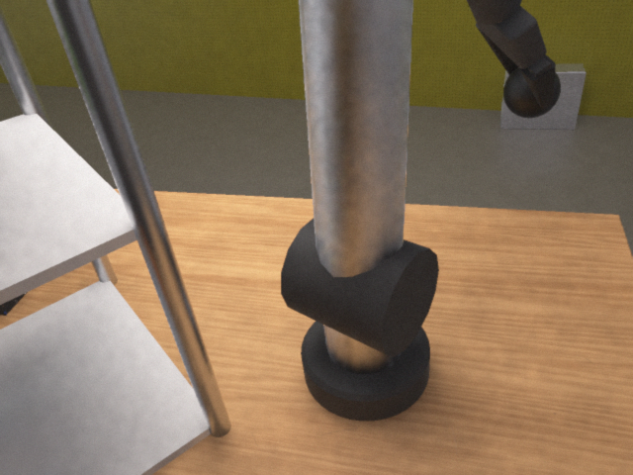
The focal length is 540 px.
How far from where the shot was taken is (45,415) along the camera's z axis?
0.488 metres

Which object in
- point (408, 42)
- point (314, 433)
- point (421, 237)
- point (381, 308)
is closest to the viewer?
point (408, 42)

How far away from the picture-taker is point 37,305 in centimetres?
62.5

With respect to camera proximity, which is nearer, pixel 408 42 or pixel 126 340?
pixel 408 42

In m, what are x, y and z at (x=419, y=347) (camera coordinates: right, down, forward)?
(0.091, 0.097, 0.472)

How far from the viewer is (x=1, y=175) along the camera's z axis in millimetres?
411

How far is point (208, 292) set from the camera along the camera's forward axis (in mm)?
612

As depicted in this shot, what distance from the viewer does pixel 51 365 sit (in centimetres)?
53.6

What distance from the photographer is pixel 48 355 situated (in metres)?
0.547

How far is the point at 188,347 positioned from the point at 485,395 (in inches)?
10.13

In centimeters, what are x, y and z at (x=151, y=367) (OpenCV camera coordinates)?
(-15.9, 12.6, 52.0)

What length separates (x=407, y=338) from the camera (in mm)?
429

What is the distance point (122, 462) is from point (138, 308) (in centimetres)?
19.7

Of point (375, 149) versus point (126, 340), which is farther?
point (126, 340)

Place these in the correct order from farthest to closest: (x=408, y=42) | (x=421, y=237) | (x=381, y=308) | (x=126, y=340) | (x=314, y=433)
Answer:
(x=421, y=237), (x=126, y=340), (x=314, y=433), (x=381, y=308), (x=408, y=42)

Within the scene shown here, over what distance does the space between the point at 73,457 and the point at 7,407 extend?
101 millimetres

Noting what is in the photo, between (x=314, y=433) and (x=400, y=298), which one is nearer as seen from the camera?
(x=400, y=298)

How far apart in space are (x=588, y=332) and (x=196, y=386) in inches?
14.37

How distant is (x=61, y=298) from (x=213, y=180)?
64.33 inches

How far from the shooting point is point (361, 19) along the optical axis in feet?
0.967

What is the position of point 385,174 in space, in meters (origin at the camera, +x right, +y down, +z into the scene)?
(0.045, -0.041, 0.351)

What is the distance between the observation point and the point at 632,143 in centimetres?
212.4

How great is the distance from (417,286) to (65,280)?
1.493ft
